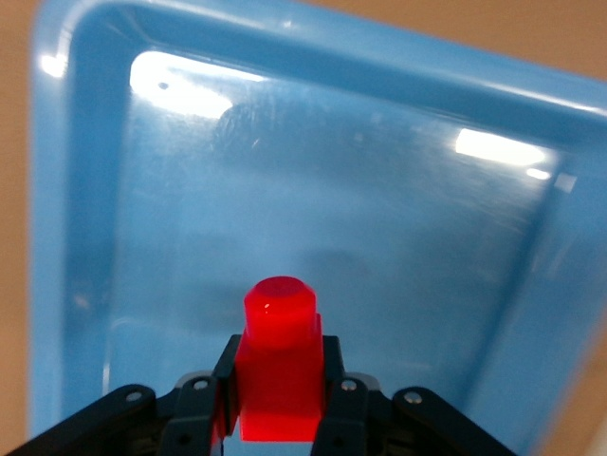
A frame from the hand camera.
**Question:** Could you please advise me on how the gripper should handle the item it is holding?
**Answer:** Keep a steady, gentle grip on both sides of the red object and lower it slowly before letting go.

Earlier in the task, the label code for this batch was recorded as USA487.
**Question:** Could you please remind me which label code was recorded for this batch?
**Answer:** The label code recorded for this batch was USA487.

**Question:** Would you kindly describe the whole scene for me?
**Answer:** A black two-fingered gripper at the bottom of the view holds a glossy red object over a blue plastic tray. The tray looks empty and shows bright reflections of light, and it rests on a tan-brown surface.

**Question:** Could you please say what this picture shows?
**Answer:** The picture shows a black gripper holding a red object above a shiny blue tray on a tan-brown surface.

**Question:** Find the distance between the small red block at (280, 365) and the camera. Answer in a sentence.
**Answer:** Its depth is about 5.0 inches.

